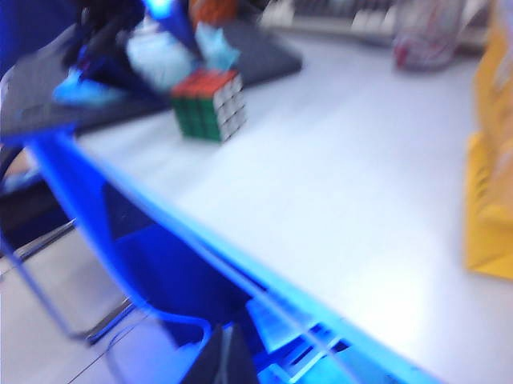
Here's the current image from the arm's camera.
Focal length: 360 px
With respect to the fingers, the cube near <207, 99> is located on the left.
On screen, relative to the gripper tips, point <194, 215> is higher.
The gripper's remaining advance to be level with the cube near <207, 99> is 11.8 inches.
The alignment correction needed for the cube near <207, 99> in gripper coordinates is 2.0 inches left and 1.3 inches down.
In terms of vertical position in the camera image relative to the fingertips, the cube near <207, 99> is further up.
